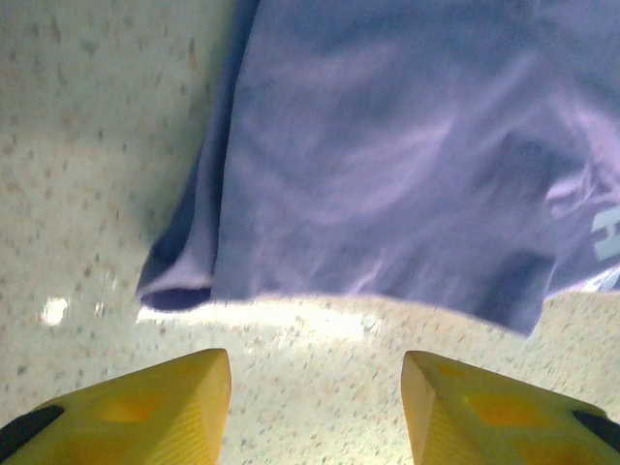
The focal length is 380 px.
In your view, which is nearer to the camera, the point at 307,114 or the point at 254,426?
the point at 307,114

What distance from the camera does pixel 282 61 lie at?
0.411 feet

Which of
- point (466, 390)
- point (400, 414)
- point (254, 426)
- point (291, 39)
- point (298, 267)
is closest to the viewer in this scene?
point (466, 390)

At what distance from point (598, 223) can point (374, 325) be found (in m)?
0.138

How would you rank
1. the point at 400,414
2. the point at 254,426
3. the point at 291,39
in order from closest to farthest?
the point at 291,39
the point at 254,426
the point at 400,414

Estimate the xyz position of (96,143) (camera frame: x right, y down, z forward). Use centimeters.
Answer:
(-7.2, -3.0, 12.7)

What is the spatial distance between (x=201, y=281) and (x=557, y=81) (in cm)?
16.0

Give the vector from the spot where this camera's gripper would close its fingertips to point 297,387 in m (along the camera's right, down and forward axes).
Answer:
(-0.007, 0.045, 0.099)

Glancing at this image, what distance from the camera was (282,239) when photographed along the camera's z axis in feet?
0.483

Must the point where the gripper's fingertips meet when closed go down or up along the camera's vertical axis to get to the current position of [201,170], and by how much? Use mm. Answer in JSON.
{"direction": "up", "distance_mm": 56}

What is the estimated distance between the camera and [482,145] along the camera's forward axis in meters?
0.154

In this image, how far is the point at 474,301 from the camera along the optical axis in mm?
178

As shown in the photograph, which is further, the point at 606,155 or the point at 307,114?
the point at 606,155

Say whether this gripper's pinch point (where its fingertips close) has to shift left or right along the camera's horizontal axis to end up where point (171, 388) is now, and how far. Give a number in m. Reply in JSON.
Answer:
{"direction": "left", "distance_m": 0.027}

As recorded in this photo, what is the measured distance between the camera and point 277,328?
17.5cm

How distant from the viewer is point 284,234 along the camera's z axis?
14.7 centimetres

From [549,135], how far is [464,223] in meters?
0.051

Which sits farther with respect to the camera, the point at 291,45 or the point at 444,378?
the point at 291,45

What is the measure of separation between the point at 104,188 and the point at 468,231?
15.0 cm

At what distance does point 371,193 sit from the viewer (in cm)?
15.3

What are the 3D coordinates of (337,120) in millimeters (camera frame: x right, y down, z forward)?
(10, -40, 135)

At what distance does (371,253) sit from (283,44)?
90 mm

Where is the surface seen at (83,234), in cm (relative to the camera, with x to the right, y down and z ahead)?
(-8.2, 0.1, 13.6)

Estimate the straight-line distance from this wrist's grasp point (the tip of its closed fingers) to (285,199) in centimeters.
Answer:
6.8

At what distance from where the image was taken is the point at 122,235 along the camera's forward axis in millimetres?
140

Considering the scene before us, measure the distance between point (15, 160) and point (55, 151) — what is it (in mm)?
12

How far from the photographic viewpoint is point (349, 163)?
0.143 metres
